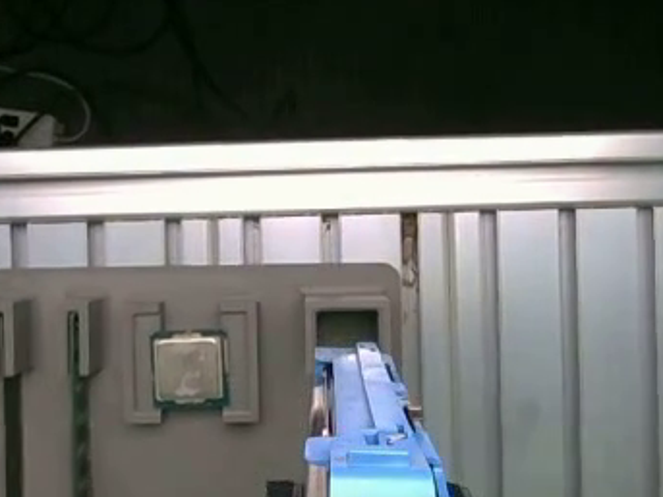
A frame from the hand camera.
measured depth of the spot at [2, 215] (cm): 39
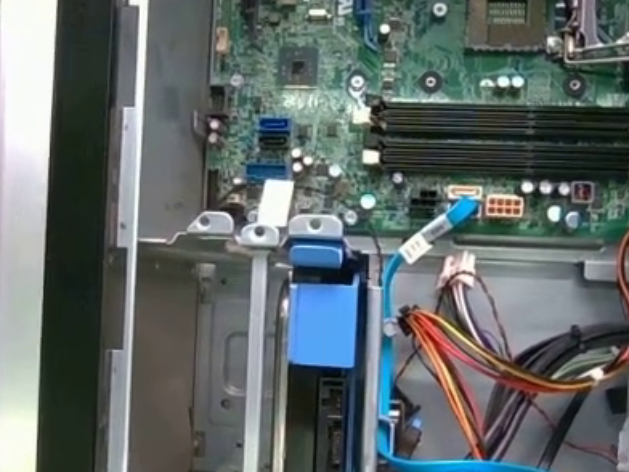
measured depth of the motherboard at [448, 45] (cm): 34
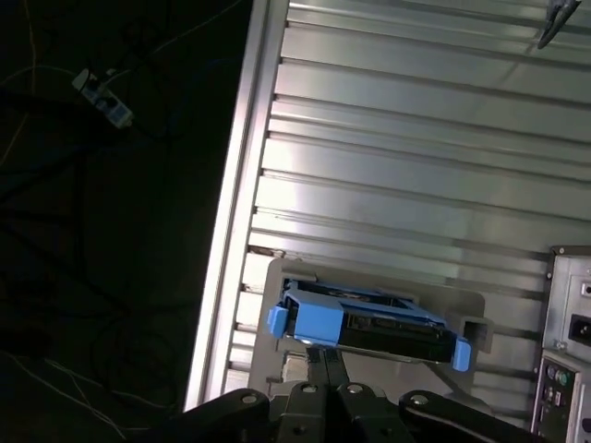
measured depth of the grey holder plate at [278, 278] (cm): 36
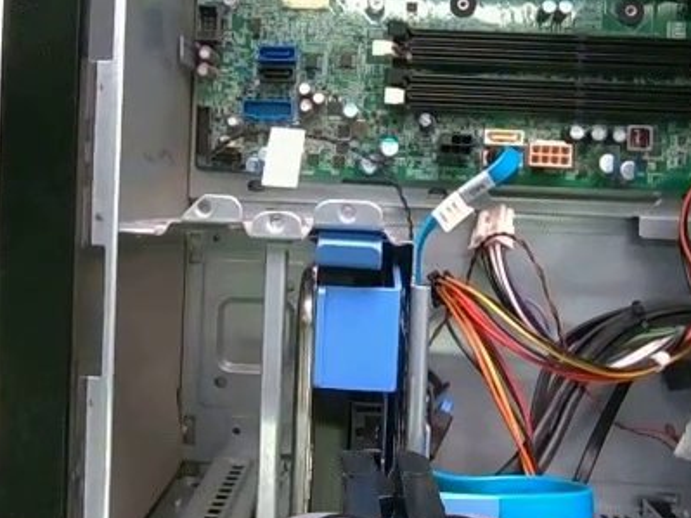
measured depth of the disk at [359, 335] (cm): 17
